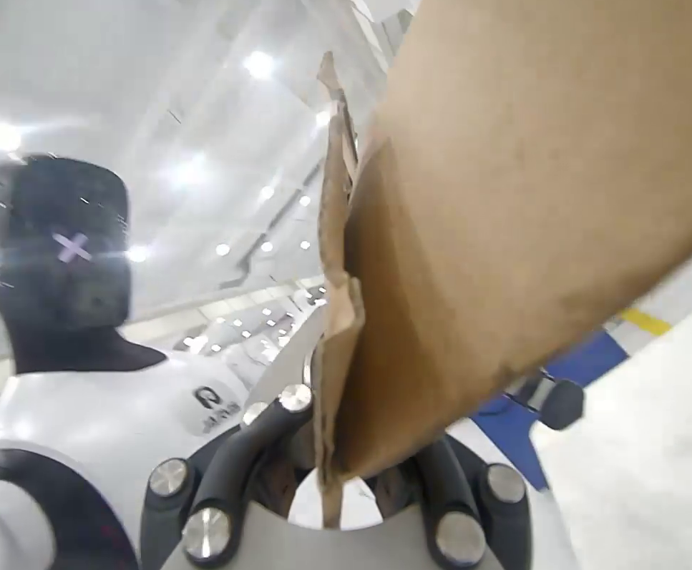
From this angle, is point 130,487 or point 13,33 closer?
point 130,487

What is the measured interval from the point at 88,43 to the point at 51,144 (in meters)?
0.922

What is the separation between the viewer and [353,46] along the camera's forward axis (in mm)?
4399

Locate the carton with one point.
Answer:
(539, 192)

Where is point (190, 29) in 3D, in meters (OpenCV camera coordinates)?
(-1.382, -2.319, 3.006)

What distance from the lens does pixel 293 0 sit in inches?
135.81

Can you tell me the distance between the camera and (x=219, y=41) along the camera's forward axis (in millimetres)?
3241

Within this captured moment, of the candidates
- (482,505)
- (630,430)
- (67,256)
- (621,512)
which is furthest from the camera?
(630,430)

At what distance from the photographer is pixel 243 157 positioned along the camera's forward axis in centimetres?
444.3

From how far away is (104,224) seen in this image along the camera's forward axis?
400 millimetres

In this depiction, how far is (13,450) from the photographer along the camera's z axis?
0.904ft

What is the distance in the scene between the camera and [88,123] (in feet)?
9.599

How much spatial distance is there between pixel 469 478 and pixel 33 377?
0.470m

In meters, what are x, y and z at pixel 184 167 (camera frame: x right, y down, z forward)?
(-1.851, -1.394, 3.936)

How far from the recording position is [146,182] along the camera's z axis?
3724mm

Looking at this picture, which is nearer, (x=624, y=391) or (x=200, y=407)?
(x=200, y=407)

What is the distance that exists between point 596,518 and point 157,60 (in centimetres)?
401.8

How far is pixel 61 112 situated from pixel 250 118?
6.448ft
